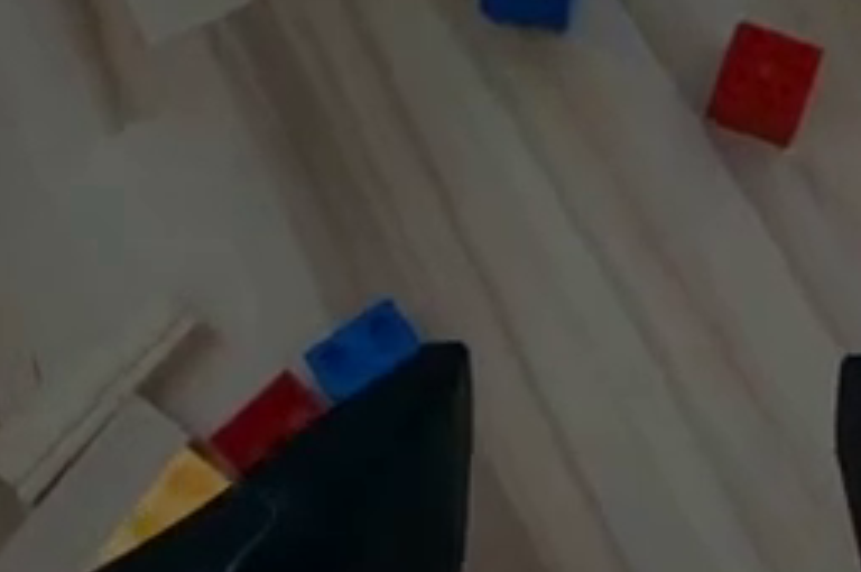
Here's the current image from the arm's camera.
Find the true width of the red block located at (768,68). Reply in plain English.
A grasp on the red block located at (768,68) requires a jaw opening of about 3.1 cm.
